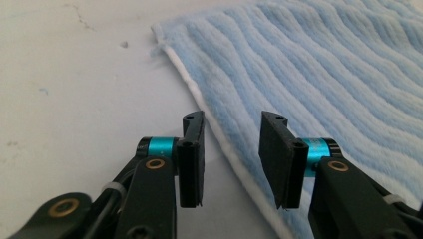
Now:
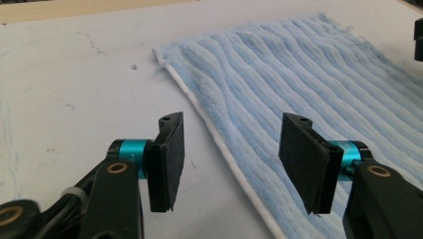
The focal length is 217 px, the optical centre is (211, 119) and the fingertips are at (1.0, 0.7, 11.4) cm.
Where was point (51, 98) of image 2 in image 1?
[24, 80]
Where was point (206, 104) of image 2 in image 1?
[211, 99]
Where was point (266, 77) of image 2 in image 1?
[296, 60]
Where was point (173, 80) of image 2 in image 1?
[171, 64]
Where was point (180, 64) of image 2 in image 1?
[183, 46]
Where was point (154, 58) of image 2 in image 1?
[152, 38]
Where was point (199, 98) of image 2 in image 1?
[202, 90]
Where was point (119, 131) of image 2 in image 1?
[96, 122]
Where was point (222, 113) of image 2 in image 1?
[232, 114]
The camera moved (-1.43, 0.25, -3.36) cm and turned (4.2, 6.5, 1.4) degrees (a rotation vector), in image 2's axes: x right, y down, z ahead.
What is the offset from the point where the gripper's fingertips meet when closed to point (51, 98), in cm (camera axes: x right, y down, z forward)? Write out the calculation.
Match in image 1: (24, 80)
Lens distortion: small
Corrected for the turn = (24, 80) rotated by (-4.2, -6.5, -1.4) degrees = (-22, 98)
Disparity in x = -22 - 51 = -73 px
Pixels from centre = -22 - 211 = -233 px
Depth = (focal length × move right - pixels from centre × move ahead) / disparity = (217 × (-1.43) - (-233) × (-3.36)) / (-73) = (-310.31 - 782.88) / (-73) = -1093.19 / (-73) = 15.0 cm
Right of the camera = (x - centre x) × depth / focal length = (51 - 211) × 15.0 / 217 = -11.1 cm
Down from the camera = (y - centre y) × depth / focal length = (98 - 119) × 15.0 / 217 = -1.5 cm
From the fingertips = (right, down, depth) - fingertips = (-11.1, -1.5, 15.0) - (1.0, 0.7, 11.4) = (-12.1, -2.2, 3.6) cm
Between the fingers? no
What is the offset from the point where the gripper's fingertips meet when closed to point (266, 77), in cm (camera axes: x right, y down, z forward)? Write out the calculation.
Match in image 1: (296, 60)
Lens distortion: small
Corrected for the turn = (296, 60) rotated by (-4.2, -6.5, -1.4) degrees = (266, 77)
Disparity in x = 266 - 266 = 0 px, too small to triangulate
Estimated depth ≈ 20.9 cm
Right of the camera = (x - centre x) × depth / focal length = (266 - 211) × 20.9 / 217 = 5.3 cm
Down from the camera = (y - centre y) × depth / focal length = (77 - 119) × 20.9 / 217 = -4.0 cm
From the fingertips = (right, down, depth) - fingertips = (5.3, -4.0, 20.9) - (1.0, 0.7, 11.4) = (4.3, -4.7, 9.5) cm
Between the fingers? no
